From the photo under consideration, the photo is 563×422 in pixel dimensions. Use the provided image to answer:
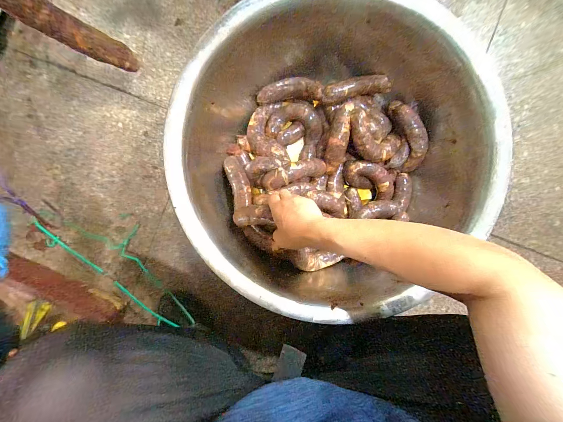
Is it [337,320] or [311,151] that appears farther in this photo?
[311,151]

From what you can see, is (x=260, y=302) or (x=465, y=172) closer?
(x=260, y=302)

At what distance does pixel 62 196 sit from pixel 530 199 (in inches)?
44.24

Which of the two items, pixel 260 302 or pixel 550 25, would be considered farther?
pixel 550 25

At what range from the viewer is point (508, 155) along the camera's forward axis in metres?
0.402

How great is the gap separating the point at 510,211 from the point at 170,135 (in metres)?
0.798

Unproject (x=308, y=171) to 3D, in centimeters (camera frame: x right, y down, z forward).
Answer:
(5.6, -8.4, 51.7)

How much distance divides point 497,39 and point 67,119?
106.9 cm

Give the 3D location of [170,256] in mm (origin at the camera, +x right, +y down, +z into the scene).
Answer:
(-268, 111, 589)

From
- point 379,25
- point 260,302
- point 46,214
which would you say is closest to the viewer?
point 260,302

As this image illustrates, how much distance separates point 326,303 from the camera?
418 mm

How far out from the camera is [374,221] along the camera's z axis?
30.6 cm

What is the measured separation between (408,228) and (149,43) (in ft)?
2.256

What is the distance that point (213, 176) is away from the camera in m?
0.502

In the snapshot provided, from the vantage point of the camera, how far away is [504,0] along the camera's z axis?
59.2 centimetres

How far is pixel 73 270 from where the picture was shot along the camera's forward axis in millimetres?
575

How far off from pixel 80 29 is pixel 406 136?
0.553 metres

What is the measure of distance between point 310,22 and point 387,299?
0.576m

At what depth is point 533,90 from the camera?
579mm

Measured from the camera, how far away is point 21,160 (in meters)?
0.563

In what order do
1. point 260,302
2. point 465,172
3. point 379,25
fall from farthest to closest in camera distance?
point 379,25, point 465,172, point 260,302

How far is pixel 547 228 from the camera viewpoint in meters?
0.559

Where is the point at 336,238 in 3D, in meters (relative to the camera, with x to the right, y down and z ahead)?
(0.075, 0.038, 0.333)
